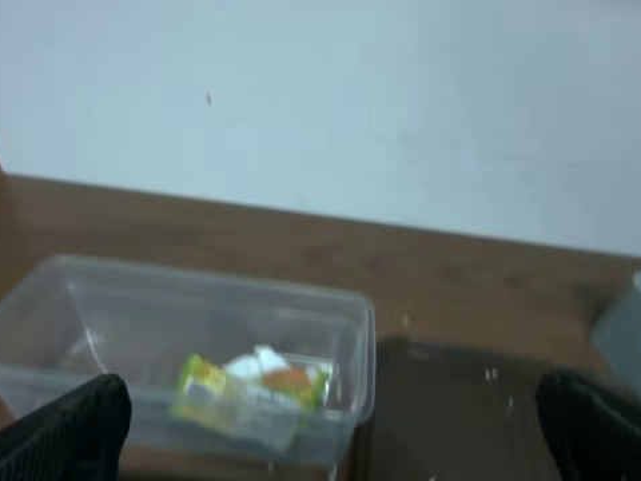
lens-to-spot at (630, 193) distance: 624 millimeters
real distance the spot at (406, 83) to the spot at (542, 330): 365 millimeters
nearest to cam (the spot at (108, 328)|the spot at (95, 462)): The spot at (95, 462)
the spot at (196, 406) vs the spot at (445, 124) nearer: The spot at (196, 406)
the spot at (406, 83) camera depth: 569 millimeters
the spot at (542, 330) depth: 540 millimeters
